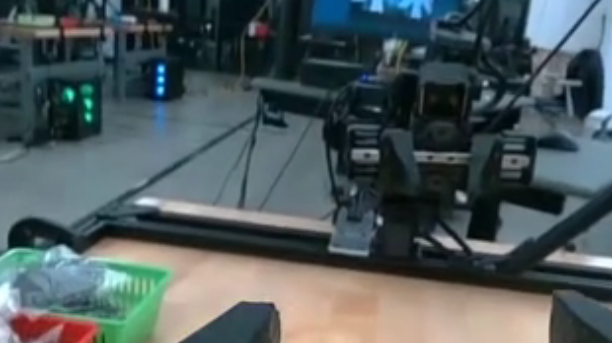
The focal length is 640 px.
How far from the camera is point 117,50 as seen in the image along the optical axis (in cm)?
574.7

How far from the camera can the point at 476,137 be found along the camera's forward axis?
23.92 inches

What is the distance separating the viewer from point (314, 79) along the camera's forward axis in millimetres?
1405

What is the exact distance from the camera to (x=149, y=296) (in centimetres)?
53.2

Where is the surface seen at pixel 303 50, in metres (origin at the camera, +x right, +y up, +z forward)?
(-0.003, 0.267, 1.439)

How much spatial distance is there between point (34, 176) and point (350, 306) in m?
3.661

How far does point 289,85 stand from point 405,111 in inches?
27.63

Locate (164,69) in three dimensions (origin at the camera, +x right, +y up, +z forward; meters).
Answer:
(-1.250, 0.902, 5.886)

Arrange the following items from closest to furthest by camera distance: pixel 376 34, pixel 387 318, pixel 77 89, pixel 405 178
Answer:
pixel 405 178, pixel 387 318, pixel 376 34, pixel 77 89

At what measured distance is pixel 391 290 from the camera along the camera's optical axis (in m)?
0.727

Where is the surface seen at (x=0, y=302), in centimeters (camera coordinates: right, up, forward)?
(-20.4, -8.9, 44.1)

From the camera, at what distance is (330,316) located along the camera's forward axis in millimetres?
652

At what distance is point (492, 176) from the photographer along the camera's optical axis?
602 mm

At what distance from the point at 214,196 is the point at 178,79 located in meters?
2.544

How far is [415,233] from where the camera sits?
78.6 centimetres

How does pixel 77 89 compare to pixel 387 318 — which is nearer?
pixel 387 318

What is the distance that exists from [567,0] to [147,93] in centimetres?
373.8

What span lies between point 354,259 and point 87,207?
2.940 metres

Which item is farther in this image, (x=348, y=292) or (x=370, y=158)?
(x=348, y=292)

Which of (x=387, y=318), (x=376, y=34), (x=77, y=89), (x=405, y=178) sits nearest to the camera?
(x=405, y=178)

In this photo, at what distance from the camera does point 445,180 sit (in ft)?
2.041

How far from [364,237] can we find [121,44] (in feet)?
17.459
